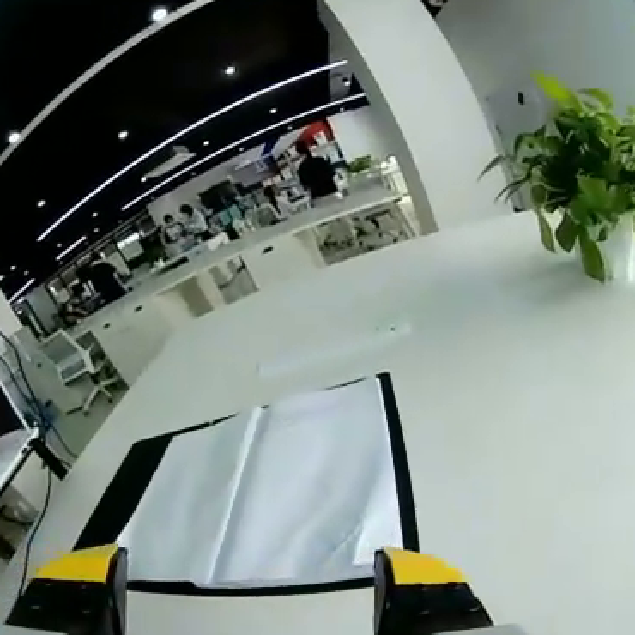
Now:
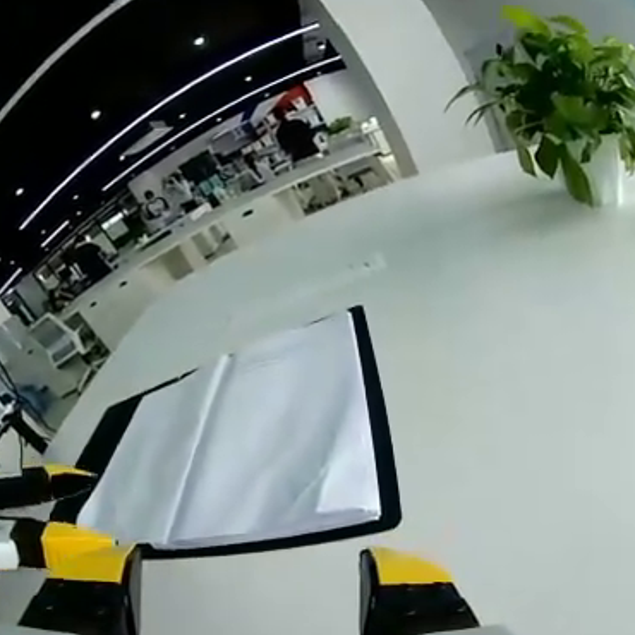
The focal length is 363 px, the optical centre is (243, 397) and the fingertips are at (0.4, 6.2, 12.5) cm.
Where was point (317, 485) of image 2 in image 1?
[353, 540]
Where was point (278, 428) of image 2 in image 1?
[315, 486]
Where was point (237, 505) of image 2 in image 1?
[279, 553]
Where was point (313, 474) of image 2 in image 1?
[349, 530]
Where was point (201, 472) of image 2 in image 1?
[241, 521]
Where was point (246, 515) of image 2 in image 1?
[287, 563]
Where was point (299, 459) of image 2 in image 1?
[335, 516]
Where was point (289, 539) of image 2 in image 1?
[325, 585]
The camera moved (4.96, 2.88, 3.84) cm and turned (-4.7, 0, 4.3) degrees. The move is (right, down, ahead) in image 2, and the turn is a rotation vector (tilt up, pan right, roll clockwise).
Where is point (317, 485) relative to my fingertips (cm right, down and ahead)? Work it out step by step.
In image 1: (353, 540)
Lens distortion: too large to triangulate
Depth by eye ≈ 26.6 cm
Right of the camera ≈ 5.7 cm
Down from the camera ≈ 6.7 cm
From the fingertips = (right, down, depth) - fingertips = (5.7, 6.7, 26.6) - (0.4, 6.2, 12.5) = (5.3, 0.5, 14.1) cm
If I closed now, would that point be between the fingertips? no
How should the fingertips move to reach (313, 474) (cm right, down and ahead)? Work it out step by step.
In image 1: (349, 530)
Lens distortion: too large to triangulate
Depth by eye ≈ 27.9 cm
Right of the camera ≈ 5.5 cm
Down from the camera ≈ 6.1 cm
From the fingertips = (right, down, depth) - fingertips = (5.5, 6.1, 27.9) - (0.4, 6.2, 12.5) = (5.1, -0.1, 15.4) cm
If I closed now, would that point be between the fingertips? no
